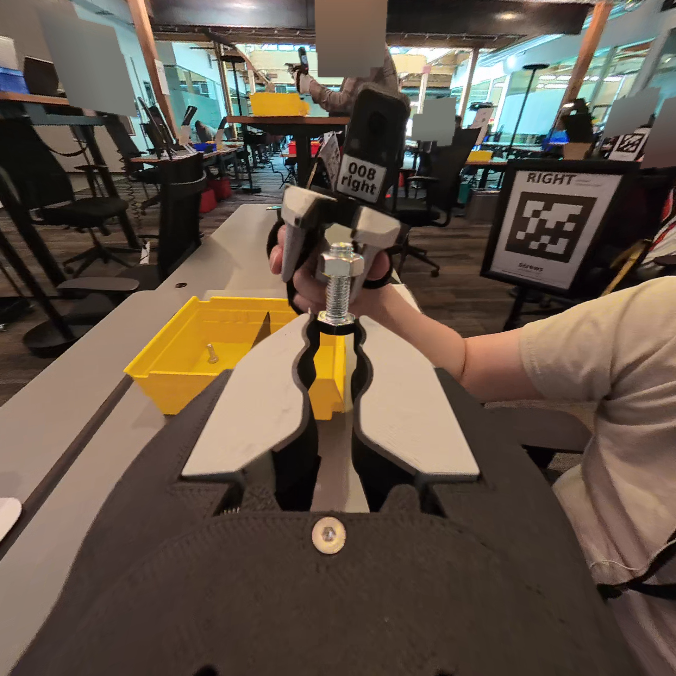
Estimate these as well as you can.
(1) I'd like to know the distance between the yellow bin near <175, 376> and the hex nut near <340, 264>. Use centimeters. No need to be exact.
Solution: 35
(2) I'd like to know the distance between the silver threaded steel bolt near <336, 298> and point <301, 404>. Use centimeters. No need to be exact.
Solution: 5
(3) I'd like to know the distance between point <31, 148> and point <388, 133>. Use centimeters. No need to be exact.
Solution: 311
(4) I'd like to know the distance between point <471, 330> and point <56, 527>. Use centimeters. No need to be exact.
Solution: 198
(5) I'd like to know the distance between point <598, 36> and point <38, 69>. Use centimeters. No need to be exact.
Solution: 714
(6) From this vantage point, how far off is the hex nut near <340, 264>, in centimeters? No need to be exact.
Solution: 11
(7) Let me know the depth of the silver threaded steel bolt near <336, 298>. Use centimeters. No need to be exact.
Solution: 12
(8) Tell me: the yellow bin near <175, 376> or point <38, 69>, which is nearer the camera?
Solution: yellow bin near <175, 376>
